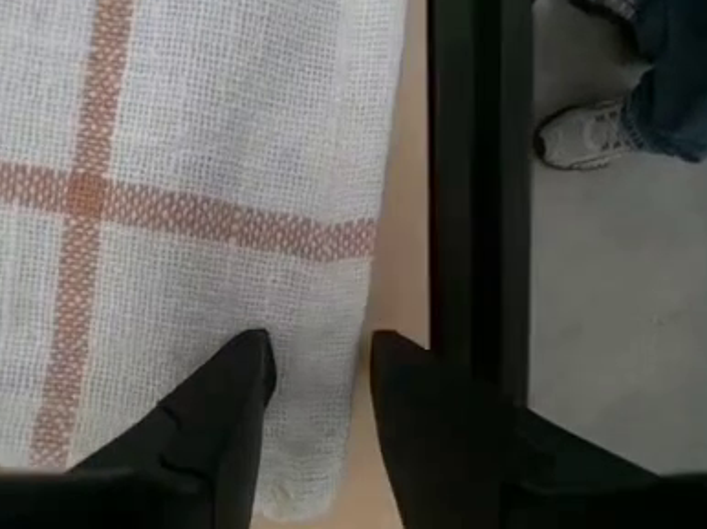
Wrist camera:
In the wrist-mounted camera's picture, how far above or below the tool's aim does the cloth located at (33, 125) appear? (in cm)
=> up by 4.3 cm
Which side would I find the cloth located at (33, 125) on relative to my fingers, left or right?
=> left
